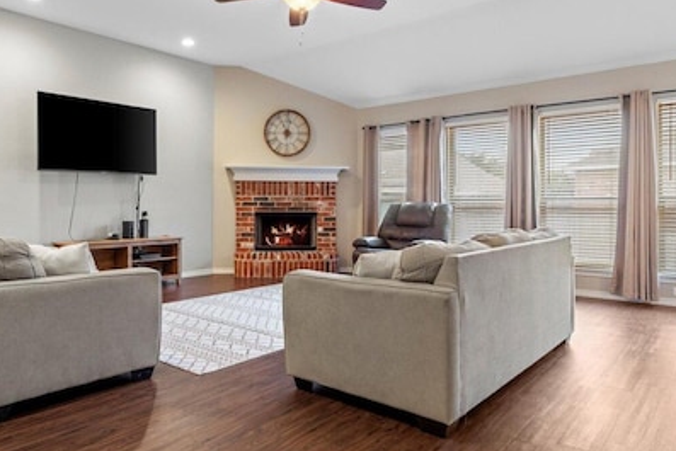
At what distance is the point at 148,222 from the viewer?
19.9 ft

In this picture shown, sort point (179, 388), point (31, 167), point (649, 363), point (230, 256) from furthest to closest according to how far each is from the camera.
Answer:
point (230, 256) → point (31, 167) → point (649, 363) → point (179, 388)

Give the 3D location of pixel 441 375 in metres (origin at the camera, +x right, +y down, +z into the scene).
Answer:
(0.43, 0.64, 2.13)

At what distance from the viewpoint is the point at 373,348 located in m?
2.32

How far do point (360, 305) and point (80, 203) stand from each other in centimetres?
437

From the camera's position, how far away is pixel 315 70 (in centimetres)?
662

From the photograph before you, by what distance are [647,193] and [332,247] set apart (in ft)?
12.4

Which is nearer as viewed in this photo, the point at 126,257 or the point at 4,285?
the point at 4,285

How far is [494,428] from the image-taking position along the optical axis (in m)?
2.28

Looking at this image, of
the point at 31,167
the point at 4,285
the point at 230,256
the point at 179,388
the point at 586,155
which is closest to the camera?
the point at 4,285

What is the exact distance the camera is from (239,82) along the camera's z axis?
22.9ft

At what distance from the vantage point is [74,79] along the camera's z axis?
5.29 meters

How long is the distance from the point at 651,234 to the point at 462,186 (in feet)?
7.17

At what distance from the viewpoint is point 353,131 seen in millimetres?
7656

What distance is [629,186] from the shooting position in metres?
5.52

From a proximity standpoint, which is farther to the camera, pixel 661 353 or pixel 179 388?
pixel 661 353

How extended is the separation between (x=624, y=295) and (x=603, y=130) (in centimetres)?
185

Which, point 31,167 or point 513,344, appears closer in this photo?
point 513,344

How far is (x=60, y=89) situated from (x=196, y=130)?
1869 millimetres

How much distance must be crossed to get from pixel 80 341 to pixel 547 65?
18.3 feet

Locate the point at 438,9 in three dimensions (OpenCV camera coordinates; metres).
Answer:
(0.94, -2.07, 4.83)

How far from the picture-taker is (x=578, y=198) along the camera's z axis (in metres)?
5.96

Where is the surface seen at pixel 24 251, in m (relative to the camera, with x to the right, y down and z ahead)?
(-1.57, 0.13, 2.28)
